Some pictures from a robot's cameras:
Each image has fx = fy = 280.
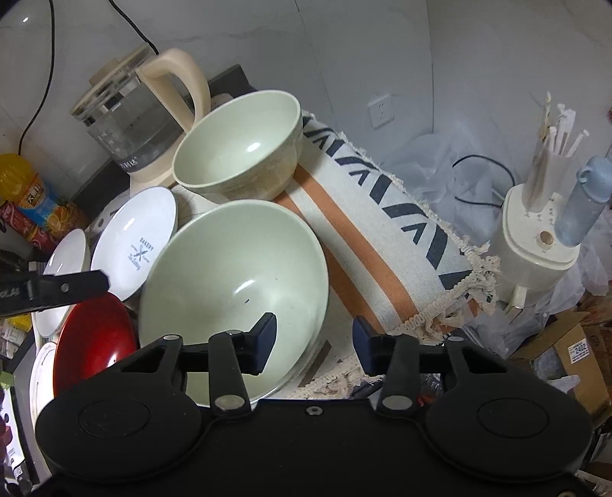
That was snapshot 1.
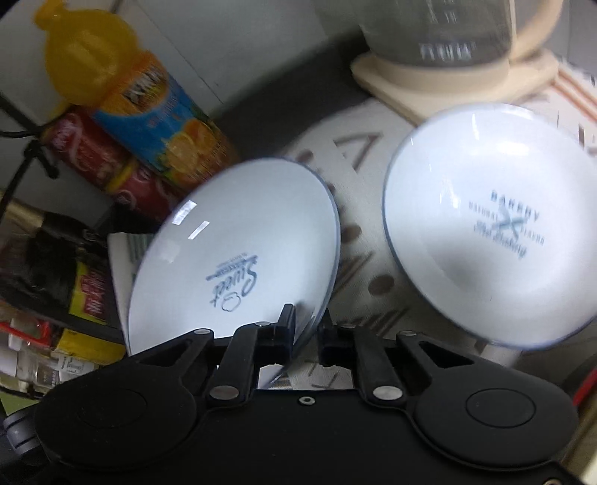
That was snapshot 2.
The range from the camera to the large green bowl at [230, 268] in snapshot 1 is 252 mm.
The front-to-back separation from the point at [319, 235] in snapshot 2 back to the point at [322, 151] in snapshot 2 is 80 mm.
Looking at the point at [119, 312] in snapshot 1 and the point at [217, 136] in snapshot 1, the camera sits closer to the point at [119, 312] in snapshot 1.
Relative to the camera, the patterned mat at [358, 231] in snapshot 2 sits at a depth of 204 mm.
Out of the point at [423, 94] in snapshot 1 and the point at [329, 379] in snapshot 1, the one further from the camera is the point at [423, 94] in snapshot 1.
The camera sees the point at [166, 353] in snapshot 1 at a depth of 76 mm.
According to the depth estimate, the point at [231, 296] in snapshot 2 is 193 mm from the camera.
